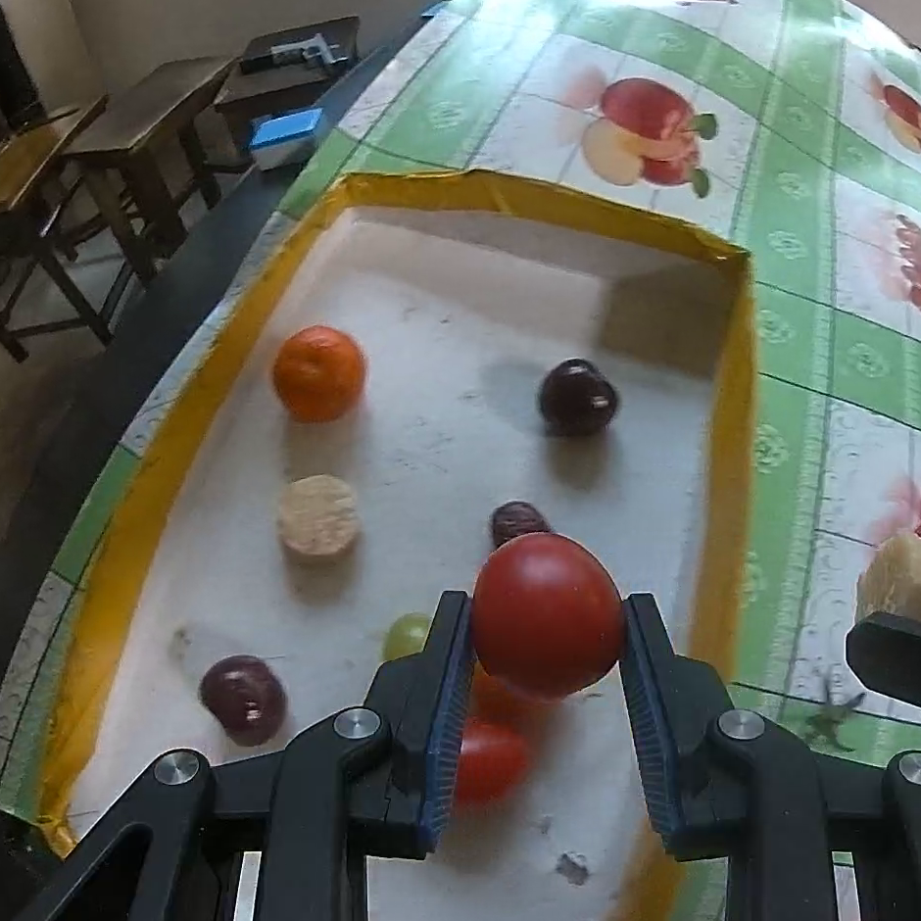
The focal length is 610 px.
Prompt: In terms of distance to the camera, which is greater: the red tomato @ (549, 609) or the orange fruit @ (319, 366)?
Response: orange fruit

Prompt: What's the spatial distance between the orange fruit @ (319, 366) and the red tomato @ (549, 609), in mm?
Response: 140

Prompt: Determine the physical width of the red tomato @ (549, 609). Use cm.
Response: 2.8

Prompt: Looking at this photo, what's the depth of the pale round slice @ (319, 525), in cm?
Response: 19.6

